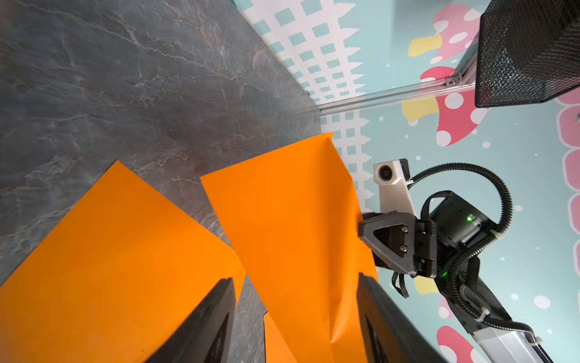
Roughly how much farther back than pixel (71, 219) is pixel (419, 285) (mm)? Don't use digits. five hundred twenty-three millimetres
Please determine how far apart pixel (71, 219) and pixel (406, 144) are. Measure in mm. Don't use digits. seven hundred sixty millimetres
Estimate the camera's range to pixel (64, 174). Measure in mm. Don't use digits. one hundred nineteen millimetres
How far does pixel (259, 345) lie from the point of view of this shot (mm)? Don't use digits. two hundred eighty-nine millimetres
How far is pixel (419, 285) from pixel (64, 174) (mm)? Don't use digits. eight hundred seventeen millimetres
